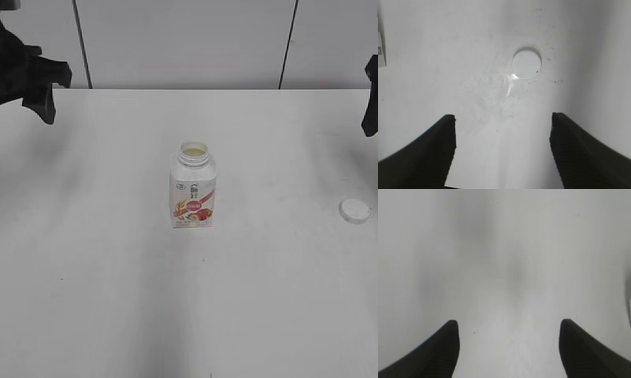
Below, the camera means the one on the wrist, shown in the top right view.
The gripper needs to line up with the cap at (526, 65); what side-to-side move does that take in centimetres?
right by 3.3 cm
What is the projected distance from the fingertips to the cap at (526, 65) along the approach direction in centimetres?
around 14.1 cm
